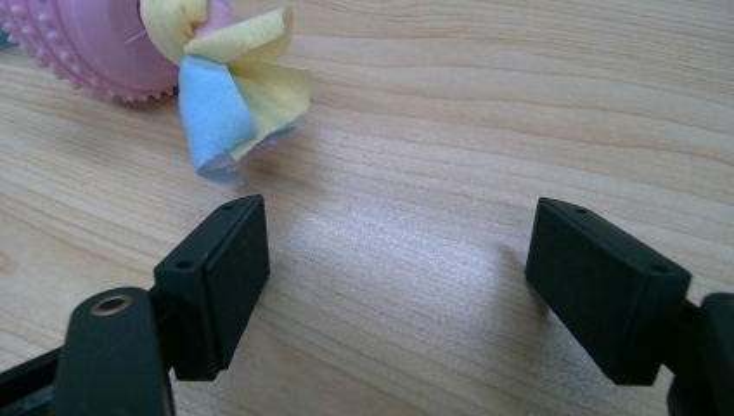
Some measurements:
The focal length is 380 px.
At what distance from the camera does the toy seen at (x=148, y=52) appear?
104 mm
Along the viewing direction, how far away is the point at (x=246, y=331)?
95 mm
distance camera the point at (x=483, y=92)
134 mm
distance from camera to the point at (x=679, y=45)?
145 mm
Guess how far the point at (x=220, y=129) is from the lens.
89 mm
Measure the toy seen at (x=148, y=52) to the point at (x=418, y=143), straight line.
83 mm
